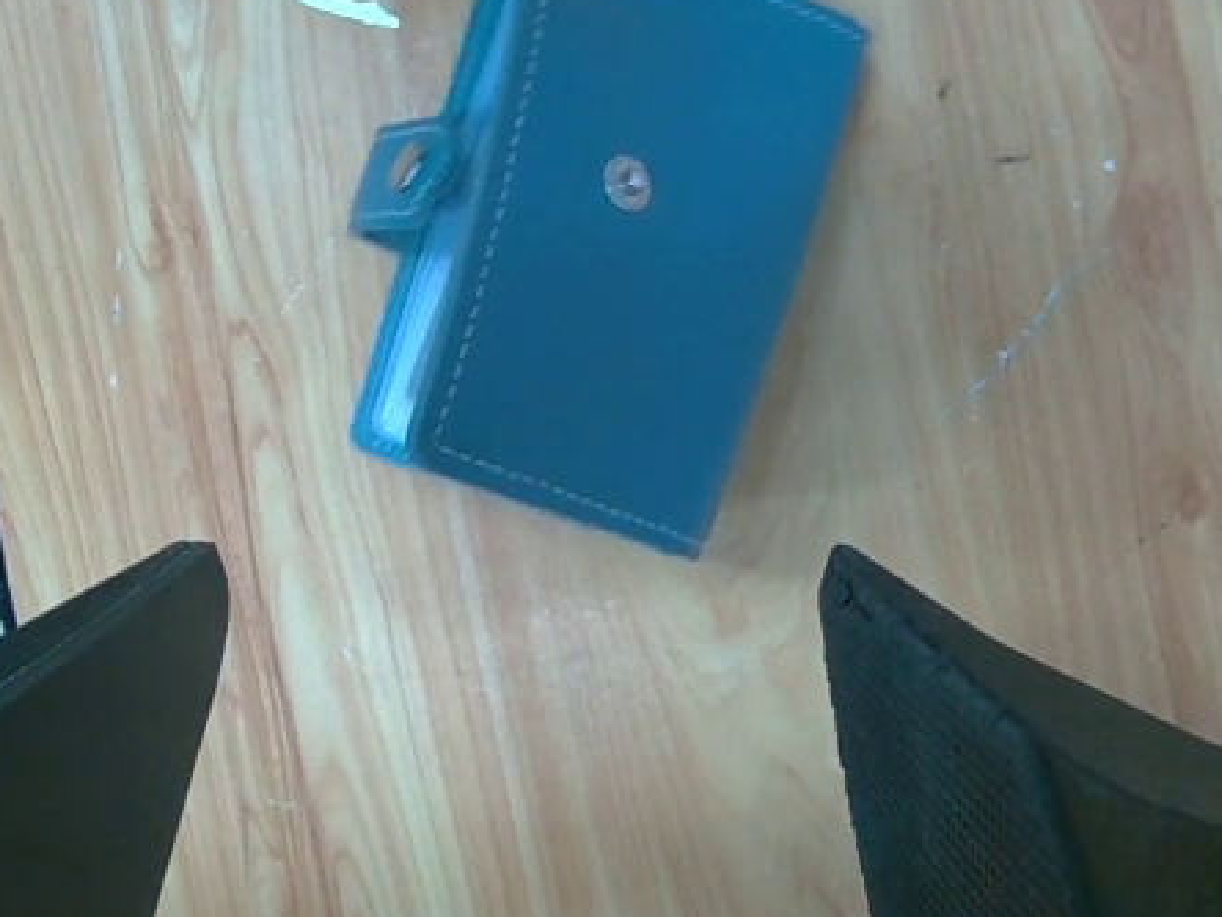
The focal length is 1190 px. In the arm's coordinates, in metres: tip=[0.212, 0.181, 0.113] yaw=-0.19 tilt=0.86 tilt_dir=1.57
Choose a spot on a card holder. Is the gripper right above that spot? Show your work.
Card holder: at (612, 287)
Going straight down, the gripper lands at: (631, 501)
Error right in the picture: about 0.006 m
Error up in the picture: about 0.040 m
Picture right, in the arm's axes = (cos(yaw), sin(yaw)) = (cos(-0.19), sin(-0.19)) = (0.982, -0.189)
Picture up, in the arm's axes = (-sin(yaw), cos(yaw)) = (0.189, 0.982)
Move = error right * picture right + error up * picture up = 0.006 * (0.982, -0.189) + 0.040 * (0.189, 0.982) = (0.013, 0.038) m
Target = tip + move = (0.212, 0.181) + (0.013, 0.038) = (0.225, 0.219) m
Length of the move = sqrt(0.013^2 + 0.038^2) = 0.040 m
Lined up (within 0.02 m)? 0.040 >= 0.02, so no
